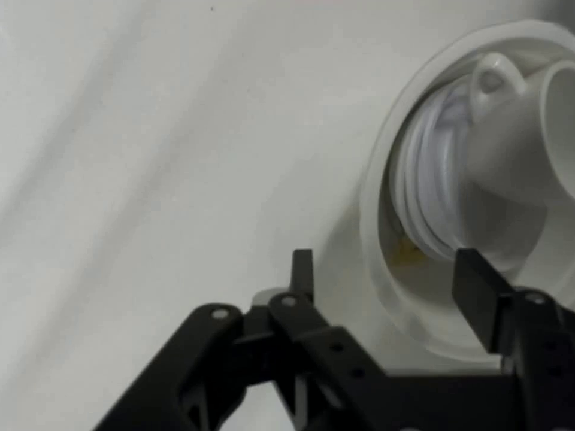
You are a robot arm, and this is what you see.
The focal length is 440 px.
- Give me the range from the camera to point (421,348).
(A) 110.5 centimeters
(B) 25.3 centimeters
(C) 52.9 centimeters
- B
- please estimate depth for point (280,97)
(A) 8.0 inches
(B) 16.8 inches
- A
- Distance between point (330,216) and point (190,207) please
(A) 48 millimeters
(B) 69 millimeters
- B
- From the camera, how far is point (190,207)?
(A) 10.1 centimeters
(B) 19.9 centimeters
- B
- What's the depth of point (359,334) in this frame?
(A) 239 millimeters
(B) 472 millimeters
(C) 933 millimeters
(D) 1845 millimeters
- A
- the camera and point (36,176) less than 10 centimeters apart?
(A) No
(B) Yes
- A
